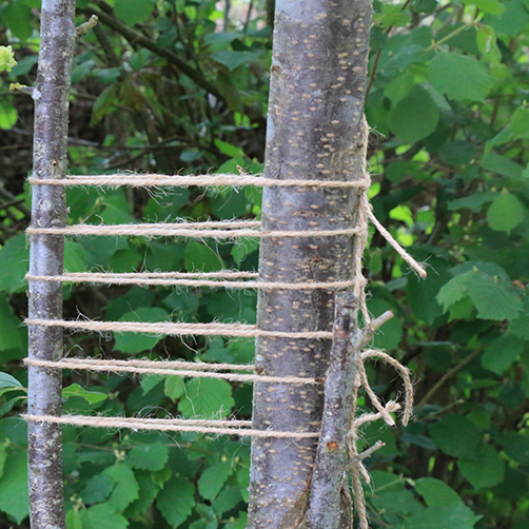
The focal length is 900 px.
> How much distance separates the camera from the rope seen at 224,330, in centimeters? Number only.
62.1
